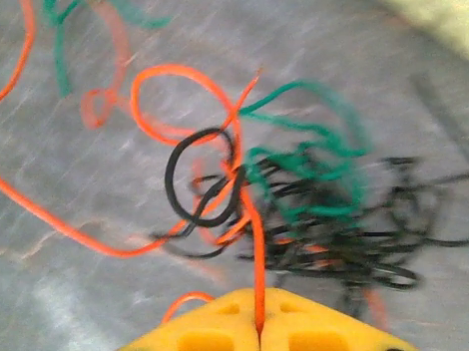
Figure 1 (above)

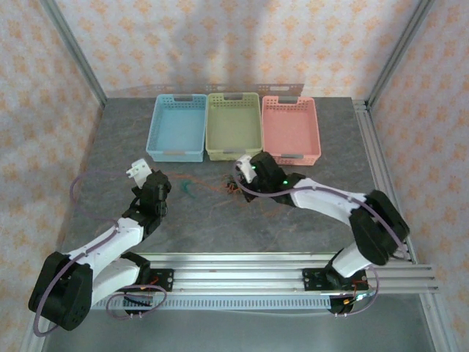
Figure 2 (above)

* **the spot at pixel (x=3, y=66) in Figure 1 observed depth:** 241 mm
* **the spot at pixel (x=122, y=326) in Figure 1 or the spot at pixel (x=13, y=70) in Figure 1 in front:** the spot at pixel (x=122, y=326) in Figure 1
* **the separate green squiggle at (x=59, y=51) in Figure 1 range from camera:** 237 mm
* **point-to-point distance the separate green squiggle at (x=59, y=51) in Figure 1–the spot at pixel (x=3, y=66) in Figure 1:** 36 mm
